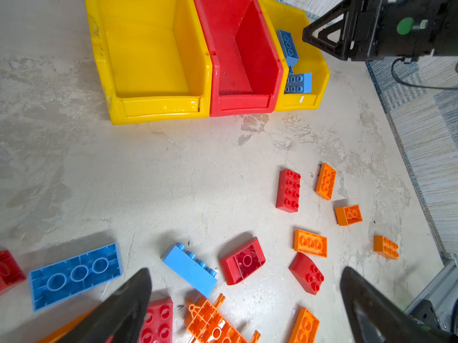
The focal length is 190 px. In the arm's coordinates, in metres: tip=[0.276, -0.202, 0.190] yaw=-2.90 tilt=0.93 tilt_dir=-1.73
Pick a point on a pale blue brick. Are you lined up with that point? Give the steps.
Pale blue brick: at (189, 270)
Spot straight below the gripper: (188, 258)
Gap right in the picture: about 0.003 m
Gap up in the picture: about -0.011 m
Picture right, in the arm's axes = (cos(yaw), sin(yaw)) = (cos(-2.90), sin(-2.90)) = (-0.971, -0.239)
Picture up, in the arm's axes = (-sin(yaw), cos(yaw)) = (0.239, -0.971)
Move = gap right * picture right + gap up * picture up = 0.003 * (-0.971, -0.239) + (-0.011) * (0.239, -0.971) = (-0.006, 0.010) m
New position = tip + move = (0.276, -0.202) + (-0.006, 0.010) = (0.270, -0.192) m
Distance to move = sqrt((-0.006)^2 + 0.010^2) = 0.012 m
Lined up (within 0.02 m)? 0.012 < 0.02, so yes
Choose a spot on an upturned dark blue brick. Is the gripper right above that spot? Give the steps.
Upturned dark blue brick: at (75, 273)
Spot straight below the gripper: (188, 258)
Gap right in the picture: about -0.099 m
Gap up in the picture: about -0.010 m
Picture right, in the arm's axes = (cos(yaw), sin(yaw)) = (cos(-2.90), sin(-2.90)) = (-0.971, -0.239)
Picture up, in the arm's axes = (-sin(yaw), cos(yaw)) = (0.239, -0.971)
Move = gap right * picture right + gap up * picture up = -0.099 * (-0.971, -0.239) + (-0.010) * (0.239, -0.971) = (0.094, 0.033) m
New position = tip + move = (0.276, -0.202) + (0.094, 0.033) = (0.370, -0.169) m
Distance to move = sqrt(0.094^2 + 0.033^2) = 0.100 m
Lined up (within 0.02 m)? 0.100 >= 0.02, so no
